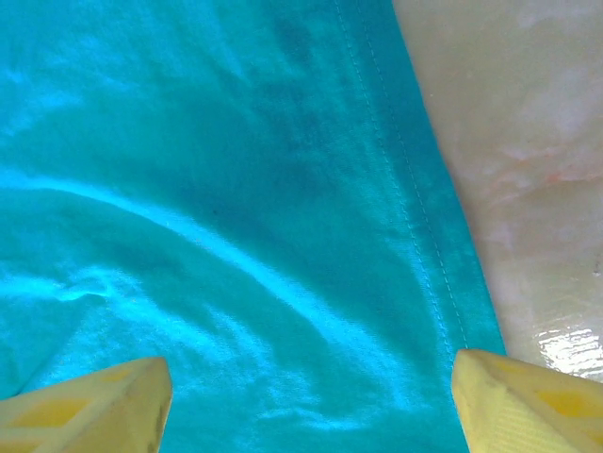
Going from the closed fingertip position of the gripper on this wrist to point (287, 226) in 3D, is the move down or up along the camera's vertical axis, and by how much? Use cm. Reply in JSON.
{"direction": "up", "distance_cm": 3.7}

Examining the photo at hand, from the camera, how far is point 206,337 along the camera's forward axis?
15.4 centimetres

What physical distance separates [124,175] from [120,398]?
4.12 inches

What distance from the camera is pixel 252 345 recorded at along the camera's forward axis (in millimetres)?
148

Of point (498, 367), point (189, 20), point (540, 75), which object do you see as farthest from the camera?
point (189, 20)

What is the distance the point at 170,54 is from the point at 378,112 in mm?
82

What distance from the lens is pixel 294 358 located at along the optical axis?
0.144 meters

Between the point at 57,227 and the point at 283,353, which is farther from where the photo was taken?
the point at 57,227

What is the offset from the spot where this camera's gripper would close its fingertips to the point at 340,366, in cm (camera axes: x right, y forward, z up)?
(1.2, 4.6, -1.6)

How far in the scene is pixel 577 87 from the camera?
0.105m

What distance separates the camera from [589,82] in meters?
0.104

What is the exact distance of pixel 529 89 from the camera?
0.109 m

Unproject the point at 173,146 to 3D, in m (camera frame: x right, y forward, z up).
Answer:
(-0.051, 0.144, 0.032)

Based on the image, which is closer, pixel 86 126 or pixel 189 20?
pixel 189 20

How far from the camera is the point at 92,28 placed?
0.475ft

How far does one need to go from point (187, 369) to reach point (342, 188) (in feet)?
0.343

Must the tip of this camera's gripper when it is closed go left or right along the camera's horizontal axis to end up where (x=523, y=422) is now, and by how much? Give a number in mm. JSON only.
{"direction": "right", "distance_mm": 37}

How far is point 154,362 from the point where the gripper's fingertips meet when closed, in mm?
38

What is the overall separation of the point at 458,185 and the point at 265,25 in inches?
3.35

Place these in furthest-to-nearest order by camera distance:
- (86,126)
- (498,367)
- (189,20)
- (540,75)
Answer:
(86,126), (189,20), (540,75), (498,367)

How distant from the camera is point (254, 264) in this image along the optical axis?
0.142 metres

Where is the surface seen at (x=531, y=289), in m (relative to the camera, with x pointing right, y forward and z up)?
(0.073, 0.117, -0.020)

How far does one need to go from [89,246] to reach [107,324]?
37mm

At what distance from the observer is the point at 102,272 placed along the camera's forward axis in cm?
16.4

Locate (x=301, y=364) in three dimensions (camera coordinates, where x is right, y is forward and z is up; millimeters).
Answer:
(-1, 143, -54)

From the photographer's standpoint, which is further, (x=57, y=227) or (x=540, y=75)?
(x=57, y=227)

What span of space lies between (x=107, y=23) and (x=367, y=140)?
0.112 m
